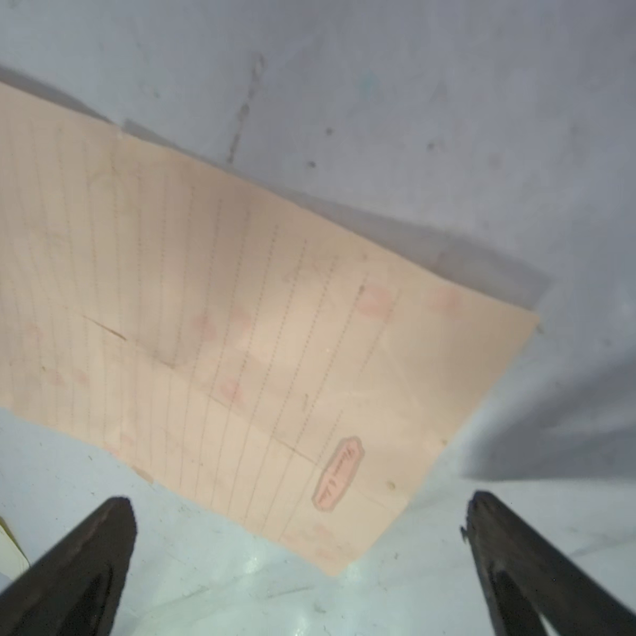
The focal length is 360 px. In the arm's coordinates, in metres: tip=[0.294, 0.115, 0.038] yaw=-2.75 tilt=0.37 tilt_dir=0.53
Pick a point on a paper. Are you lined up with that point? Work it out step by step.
Paper: at (212, 334)
Spot straight below the gripper: (327, 436)
Offset right in the picture: about -0.040 m
Offset up in the picture: about 0.028 m
Picture right, in the arm's axes = (cos(yaw), sin(yaw)) = (cos(-2.75), sin(-2.75)) = (-0.924, -0.382)
Picture up, in the arm's axes = (-sin(yaw), cos(yaw)) = (0.382, -0.924)
Move = offset right * picture right + offset up * picture up = -0.040 * (-0.924, -0.382) + 0.028 * (0.382, -0.924) = (0.048, -0.011) m
New position = tip + move = (0.294, 0.115) + (0.048, -0.011) = (0.342, 0.104) m
Distance to move = sqrt(0.048^2 + (-0.011)^2) = 0.049 m
Lined up (within 0.02 m)? 0.049 >= 0.02, so no
